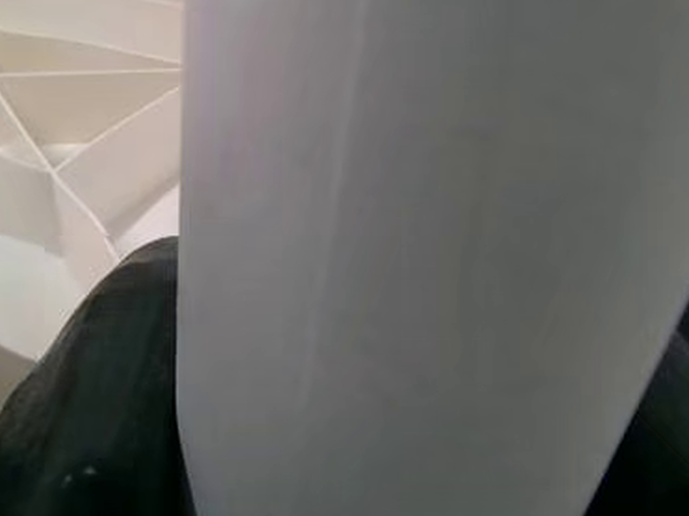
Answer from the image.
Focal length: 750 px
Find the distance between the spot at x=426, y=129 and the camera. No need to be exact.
5 centimetres from the camera.
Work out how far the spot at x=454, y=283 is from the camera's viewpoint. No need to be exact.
Roughly 6 centimetres from the viewpoint.
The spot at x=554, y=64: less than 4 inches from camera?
Yep
